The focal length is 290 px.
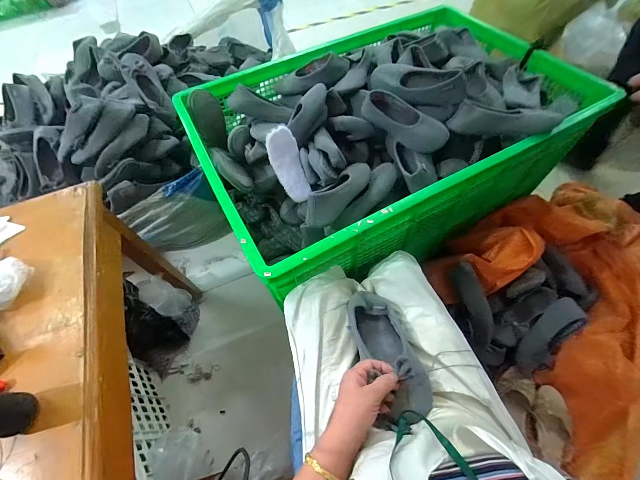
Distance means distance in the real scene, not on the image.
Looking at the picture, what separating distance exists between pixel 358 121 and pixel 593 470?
1028 millimetres

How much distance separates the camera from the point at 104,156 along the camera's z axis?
2.970ft

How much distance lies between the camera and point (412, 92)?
2.558ft

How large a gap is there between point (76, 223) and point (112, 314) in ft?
0.607

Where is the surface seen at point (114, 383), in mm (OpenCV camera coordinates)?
(-319, 222, 452)

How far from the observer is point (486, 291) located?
2.716ft

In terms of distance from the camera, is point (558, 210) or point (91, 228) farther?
point (558, 210)

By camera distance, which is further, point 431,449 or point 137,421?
point 137,421

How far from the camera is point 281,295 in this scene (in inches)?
25.29

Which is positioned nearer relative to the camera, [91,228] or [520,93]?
[91,228]

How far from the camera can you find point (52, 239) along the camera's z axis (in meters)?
0.527

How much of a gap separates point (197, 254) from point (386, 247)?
0.780 metres

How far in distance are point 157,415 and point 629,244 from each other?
1.689m

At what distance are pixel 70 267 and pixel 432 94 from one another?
2.898 ft

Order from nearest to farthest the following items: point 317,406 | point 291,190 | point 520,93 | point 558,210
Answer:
point 317,406 < point 291,190 < point 520,93 < point 558,210

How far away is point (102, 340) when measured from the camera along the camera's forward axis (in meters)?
0.449

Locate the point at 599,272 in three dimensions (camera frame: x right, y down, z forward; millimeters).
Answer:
(1006, 117, 1049)

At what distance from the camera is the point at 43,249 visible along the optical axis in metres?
0.519

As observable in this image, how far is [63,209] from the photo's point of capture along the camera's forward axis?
56.3 centimetres

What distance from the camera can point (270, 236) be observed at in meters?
0.841

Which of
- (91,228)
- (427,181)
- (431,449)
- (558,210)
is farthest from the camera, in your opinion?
(558,210)

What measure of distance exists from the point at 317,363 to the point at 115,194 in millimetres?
821

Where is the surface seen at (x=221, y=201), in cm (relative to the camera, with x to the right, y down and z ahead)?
(-20.8, -8.1, 61.6)
